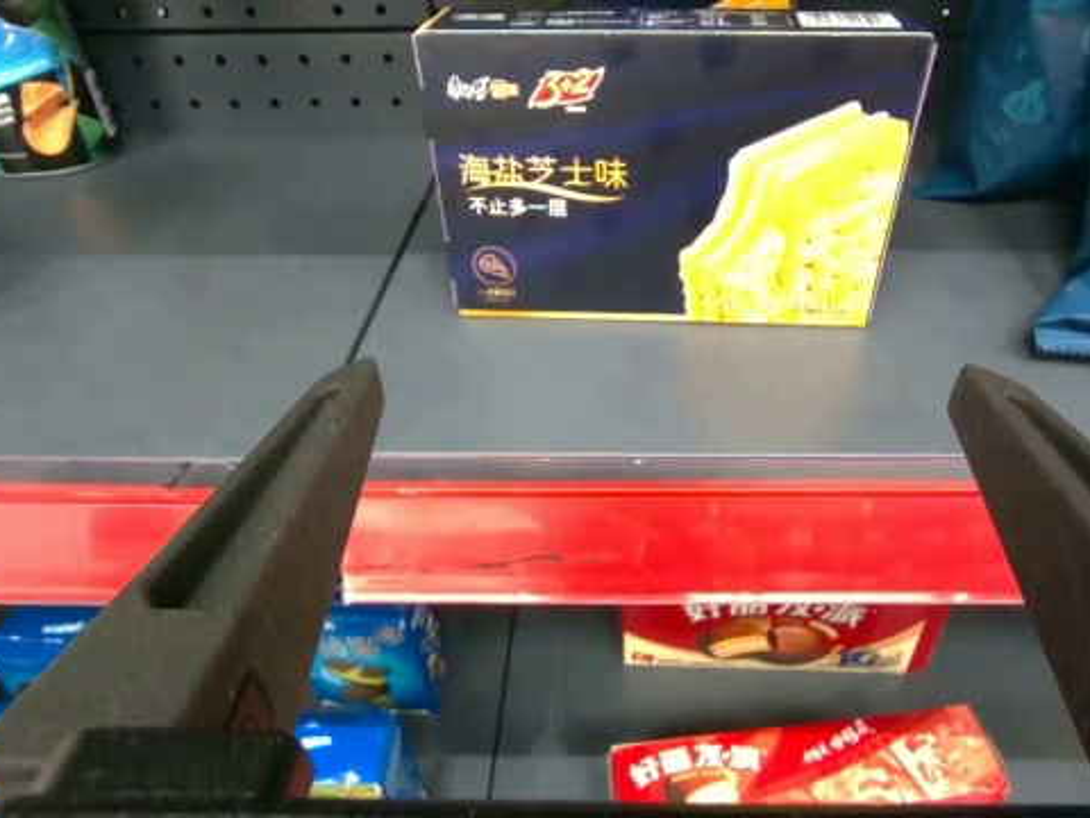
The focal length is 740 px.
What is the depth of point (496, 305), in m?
0.317
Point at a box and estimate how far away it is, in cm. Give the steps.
Pixel: (671, 144)
Endpoints: (435, 163), (903, 169)
Size in pixels = sqrt((903 - 435)^2 + (169 - 163)^2) = 468 px
Actual size ≈ 18.1 cm
Depth = focal length * actual size / size in pixels = 740 * 18.1 / 468 = 28.6 cm
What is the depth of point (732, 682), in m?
0.631
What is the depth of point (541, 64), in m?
0.256
